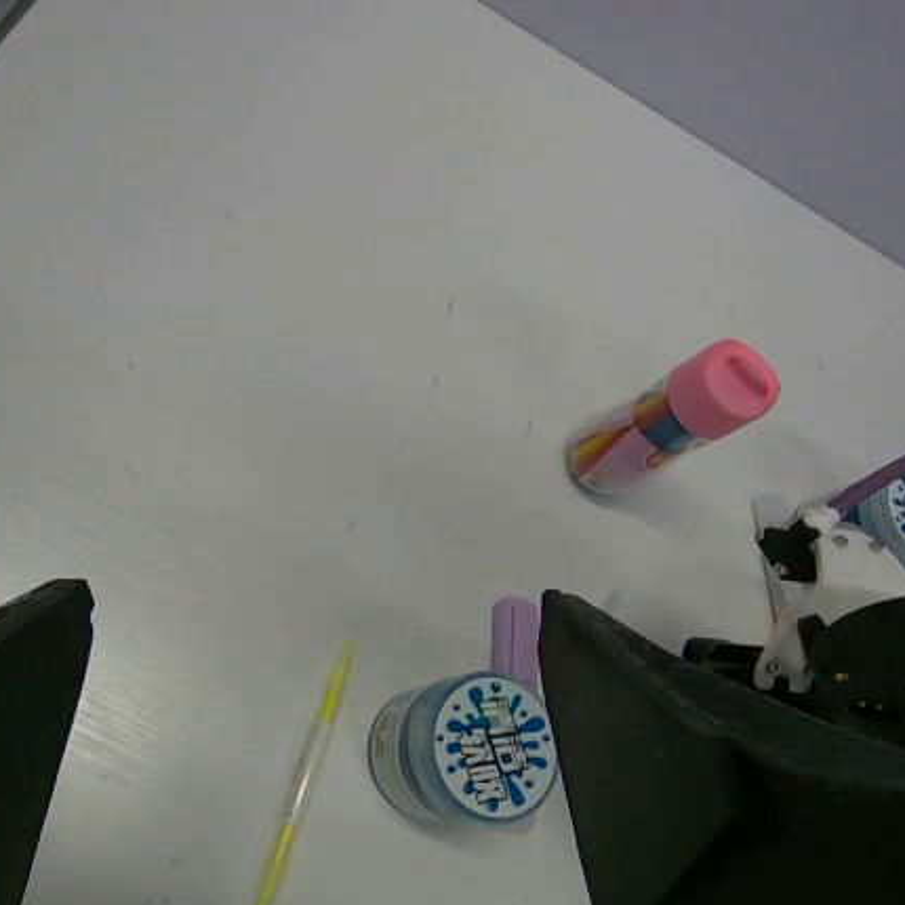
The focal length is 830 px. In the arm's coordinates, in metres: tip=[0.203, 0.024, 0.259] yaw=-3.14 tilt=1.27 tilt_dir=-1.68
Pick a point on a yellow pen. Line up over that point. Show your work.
Yellow pen: pixel (312, 756)
Going straight down, the gripper lands at: (145, 735)
Gap right in the image ≈ 0.078 m
Gap up in the image ≈ -0.006 m
Image right, in the arm's axes = (cos(yaw), sin(yaw)) = (cos(-3.14), sin(-3.14)) = (-1.000, -0.002)
Image up, in the arm's axes = (-sin(yaw), cos(yaw)) = (0.002, -1.000)
Move = gap right · image right + gap up · image up = 0.078 · (-1.000, -0.002) + (-0.006) · (0.002, -1.000) = (-0.078, 0.006) m
New position = tip + move = (0.203, 0.024) + (-0.078, 0.006) = (0.125, 0.030) m
Length of the move = √((-0.078)² + 0.006²) = 0.078 m
Lined up before the move (within 0.02 m)? 0.078 ≥ 0.02, so no
